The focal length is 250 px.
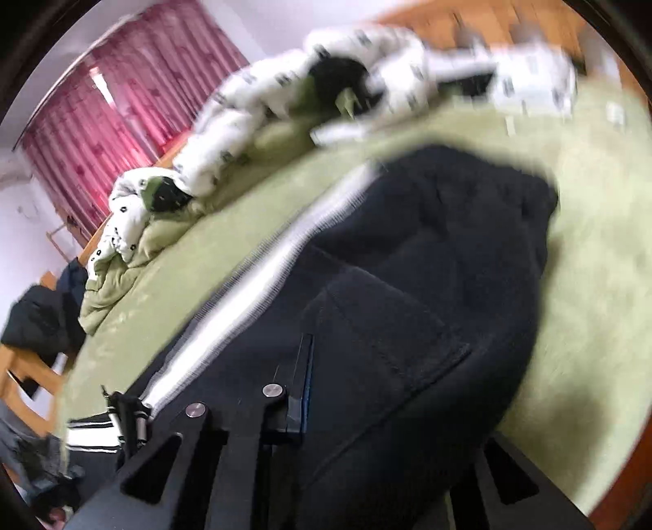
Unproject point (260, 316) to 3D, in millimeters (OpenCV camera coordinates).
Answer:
(-51, 28, 177)

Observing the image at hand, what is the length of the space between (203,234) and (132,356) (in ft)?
1.05

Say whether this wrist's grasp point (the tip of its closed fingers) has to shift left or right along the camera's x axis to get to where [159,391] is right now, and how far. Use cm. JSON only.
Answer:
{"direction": "left", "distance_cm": 17.3}

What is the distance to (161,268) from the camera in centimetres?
55.6

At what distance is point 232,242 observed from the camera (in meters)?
0.40

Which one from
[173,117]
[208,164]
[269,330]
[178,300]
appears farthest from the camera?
[173,117]

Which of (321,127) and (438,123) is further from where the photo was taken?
(321,127)

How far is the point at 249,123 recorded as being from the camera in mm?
493

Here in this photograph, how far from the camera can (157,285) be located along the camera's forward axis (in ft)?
1.56

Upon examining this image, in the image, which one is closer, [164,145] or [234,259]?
[234,259]

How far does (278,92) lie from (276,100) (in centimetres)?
2.5

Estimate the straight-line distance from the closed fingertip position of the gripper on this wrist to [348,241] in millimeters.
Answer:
75

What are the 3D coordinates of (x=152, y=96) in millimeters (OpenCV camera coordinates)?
(-1620, -1646, 1395)

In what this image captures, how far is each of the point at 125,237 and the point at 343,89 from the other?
74.7 cm

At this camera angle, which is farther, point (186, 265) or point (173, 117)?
point (173, 117)

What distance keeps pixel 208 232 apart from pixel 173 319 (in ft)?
0.84

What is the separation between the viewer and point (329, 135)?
0.51 m

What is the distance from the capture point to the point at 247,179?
0.59 m

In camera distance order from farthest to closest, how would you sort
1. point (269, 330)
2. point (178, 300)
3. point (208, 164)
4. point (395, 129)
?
point (208, 164) > point (395, 129) > point (178, 300) > point (269, 330)

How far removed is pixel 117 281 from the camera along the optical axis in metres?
0.63

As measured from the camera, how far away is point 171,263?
528 millimetres

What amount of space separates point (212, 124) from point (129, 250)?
482 millimetres

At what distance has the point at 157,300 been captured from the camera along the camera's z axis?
0.42 meters

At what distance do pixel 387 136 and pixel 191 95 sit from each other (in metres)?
2.27

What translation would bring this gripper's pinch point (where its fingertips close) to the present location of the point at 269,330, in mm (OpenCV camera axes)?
(-43, -1, 39)

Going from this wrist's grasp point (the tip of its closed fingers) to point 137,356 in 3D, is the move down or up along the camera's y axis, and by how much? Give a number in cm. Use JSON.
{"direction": "down", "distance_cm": 9.2}

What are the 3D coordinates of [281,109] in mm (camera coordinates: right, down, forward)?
(-115, -398, 491)
